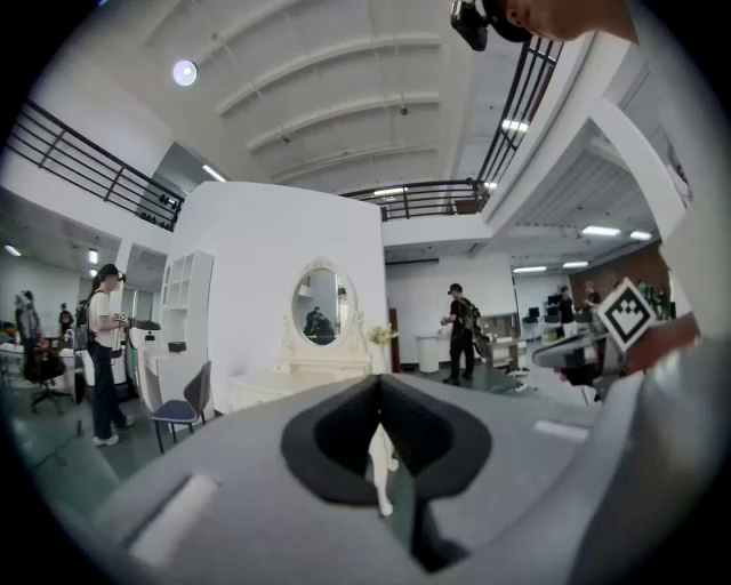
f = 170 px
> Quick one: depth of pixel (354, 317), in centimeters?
about 128.5 centimeters
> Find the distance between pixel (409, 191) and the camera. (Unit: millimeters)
about 3370 millimeters
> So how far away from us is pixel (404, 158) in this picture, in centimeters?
about 438.3 centimeters
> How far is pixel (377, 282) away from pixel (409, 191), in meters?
about 2.992 meters
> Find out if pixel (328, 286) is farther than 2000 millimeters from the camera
no
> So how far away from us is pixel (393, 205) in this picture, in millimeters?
about 3357 millimeters
